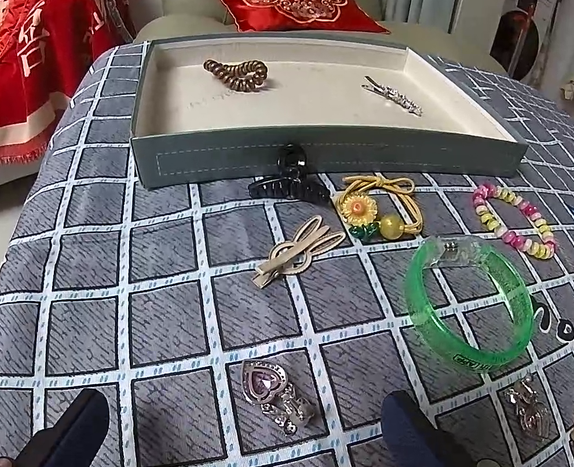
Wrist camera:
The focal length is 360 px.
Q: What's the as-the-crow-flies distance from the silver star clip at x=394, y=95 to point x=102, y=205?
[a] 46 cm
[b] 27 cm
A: [b]
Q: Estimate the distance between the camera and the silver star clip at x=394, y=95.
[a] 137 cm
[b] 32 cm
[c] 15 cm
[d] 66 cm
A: [b]
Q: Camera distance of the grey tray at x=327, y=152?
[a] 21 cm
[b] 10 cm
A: [a]
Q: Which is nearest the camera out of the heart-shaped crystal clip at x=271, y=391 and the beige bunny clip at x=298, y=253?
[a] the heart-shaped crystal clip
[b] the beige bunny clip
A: [a]
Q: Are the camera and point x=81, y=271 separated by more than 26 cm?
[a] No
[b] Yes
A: [a]
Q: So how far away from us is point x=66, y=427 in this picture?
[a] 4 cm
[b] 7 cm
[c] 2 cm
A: [b]
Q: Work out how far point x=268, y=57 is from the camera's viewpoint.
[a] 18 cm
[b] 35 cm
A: [b]
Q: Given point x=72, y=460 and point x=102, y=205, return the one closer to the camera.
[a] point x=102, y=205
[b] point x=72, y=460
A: [b]
